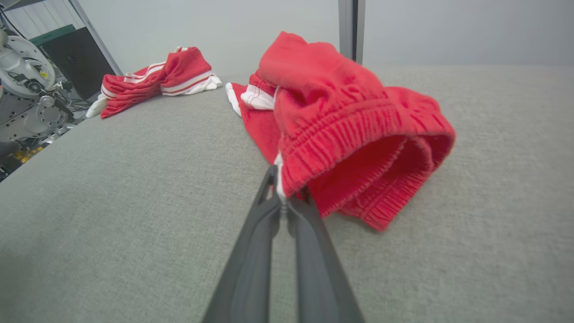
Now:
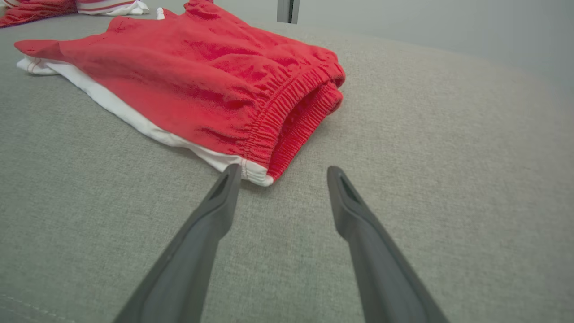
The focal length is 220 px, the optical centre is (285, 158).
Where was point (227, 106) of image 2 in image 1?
moved
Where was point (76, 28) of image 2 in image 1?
[162, 114]
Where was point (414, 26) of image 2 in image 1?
[511, 34]
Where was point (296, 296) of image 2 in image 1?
out of view
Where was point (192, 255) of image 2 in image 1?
on the gripper
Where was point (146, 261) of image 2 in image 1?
out of view
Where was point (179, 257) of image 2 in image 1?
on the gripper
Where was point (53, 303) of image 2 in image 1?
out of view
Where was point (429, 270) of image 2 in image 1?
out of view
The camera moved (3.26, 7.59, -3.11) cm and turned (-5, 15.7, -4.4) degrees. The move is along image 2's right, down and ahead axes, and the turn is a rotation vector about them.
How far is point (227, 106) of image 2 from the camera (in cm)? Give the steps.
Same point in image 1: it moved, so can't triangulate
Depth ≈ 13.6 cm
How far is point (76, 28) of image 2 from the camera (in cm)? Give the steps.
Same point in image 1: (162, 114)
Lens distortion: too large to triangulate
Depth ≈ 30.4 cm
